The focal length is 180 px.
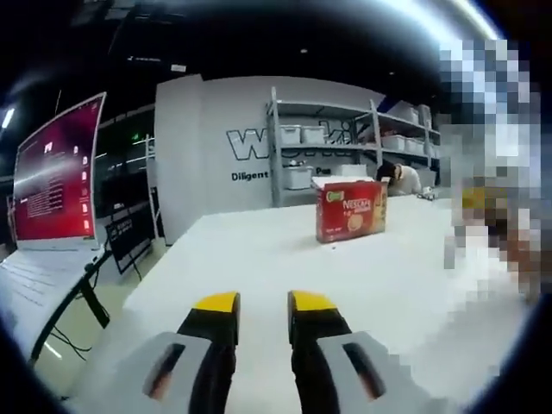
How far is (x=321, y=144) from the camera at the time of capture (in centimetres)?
201.0

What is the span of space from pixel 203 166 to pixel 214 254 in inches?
83.82

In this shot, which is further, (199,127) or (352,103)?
(352,103)

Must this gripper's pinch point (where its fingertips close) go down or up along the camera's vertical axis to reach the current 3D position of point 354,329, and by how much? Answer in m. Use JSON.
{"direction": "down", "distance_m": 0.113}

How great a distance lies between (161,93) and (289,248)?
2.717 m

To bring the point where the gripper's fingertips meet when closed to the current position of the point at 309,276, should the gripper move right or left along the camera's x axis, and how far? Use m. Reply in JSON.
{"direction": "right", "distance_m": 0.081}

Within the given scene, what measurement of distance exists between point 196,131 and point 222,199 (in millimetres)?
1024

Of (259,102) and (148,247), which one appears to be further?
(259,102)

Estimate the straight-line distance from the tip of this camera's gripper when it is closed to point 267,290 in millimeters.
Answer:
206

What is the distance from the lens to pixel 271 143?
243.1 cm

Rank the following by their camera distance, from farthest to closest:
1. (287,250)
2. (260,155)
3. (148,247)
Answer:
(260,155) > (148,247) > (287,250)

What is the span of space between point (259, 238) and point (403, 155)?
3.237 m

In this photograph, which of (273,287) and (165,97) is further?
(165,97)

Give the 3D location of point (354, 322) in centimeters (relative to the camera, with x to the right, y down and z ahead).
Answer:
(11.8, 16.0, 19.8)

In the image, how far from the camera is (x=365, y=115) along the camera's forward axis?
7.215ft

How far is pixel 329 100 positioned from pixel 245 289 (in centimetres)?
306.3

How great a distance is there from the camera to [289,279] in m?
0.332

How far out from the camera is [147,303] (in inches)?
9.79

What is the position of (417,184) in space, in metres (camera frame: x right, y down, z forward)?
(1.480, -0.242, 1.371)

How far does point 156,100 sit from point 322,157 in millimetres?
2626

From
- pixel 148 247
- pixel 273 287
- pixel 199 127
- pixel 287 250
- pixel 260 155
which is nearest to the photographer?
pixel 273 287

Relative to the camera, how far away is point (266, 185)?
260.3 centimetres

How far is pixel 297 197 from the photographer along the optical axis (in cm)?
253.1

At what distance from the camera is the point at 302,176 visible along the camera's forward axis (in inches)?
82.29

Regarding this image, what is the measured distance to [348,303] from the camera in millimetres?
241

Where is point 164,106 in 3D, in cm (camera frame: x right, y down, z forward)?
(-145.2, -140.1, 191.0)

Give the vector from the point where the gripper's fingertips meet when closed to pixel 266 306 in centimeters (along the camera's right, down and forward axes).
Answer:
(-0.2, 10.7, 13.6)
